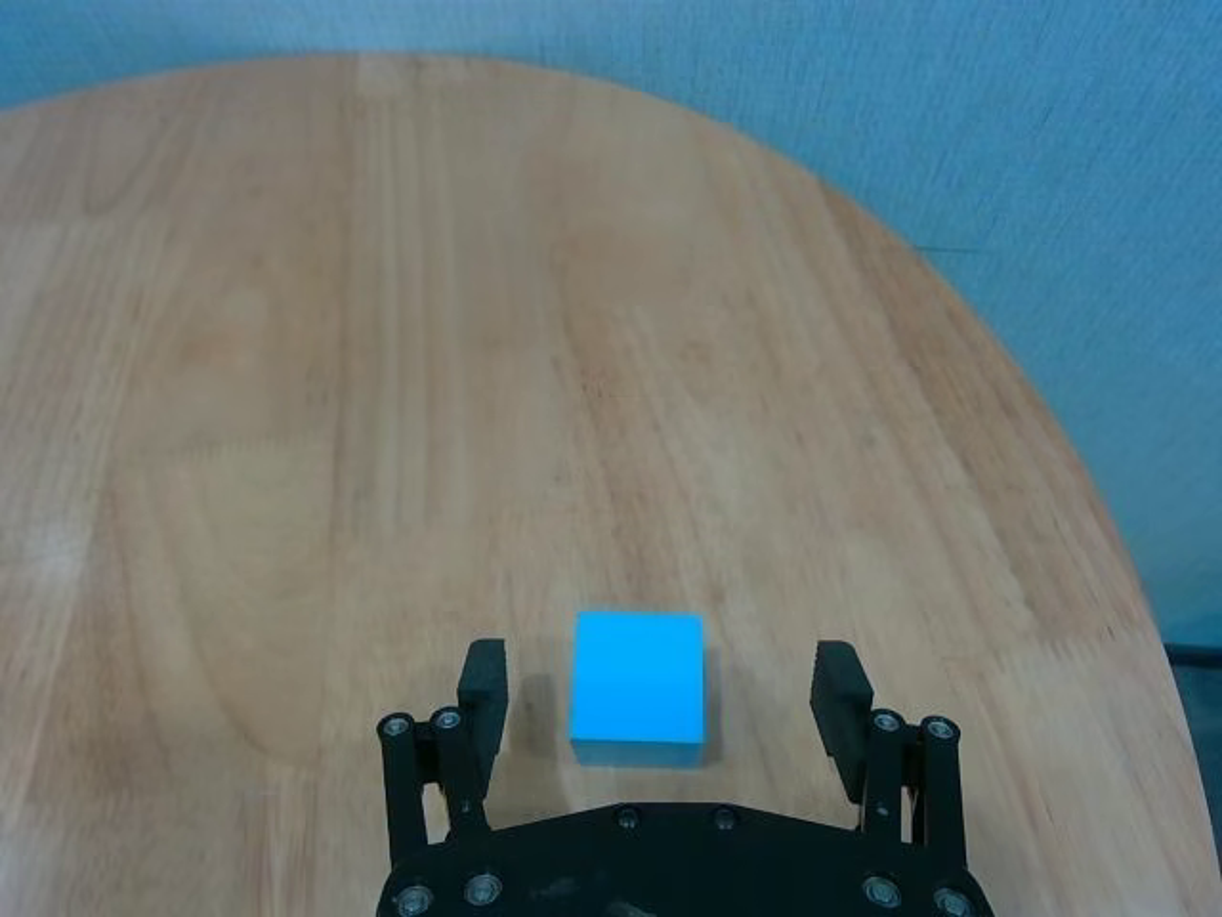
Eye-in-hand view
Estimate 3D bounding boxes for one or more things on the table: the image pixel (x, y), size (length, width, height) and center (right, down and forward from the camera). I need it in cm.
blue cube: [638, 688], [3.1, 3.0, 3.1], [0.7, 5.9, 18.5] cm

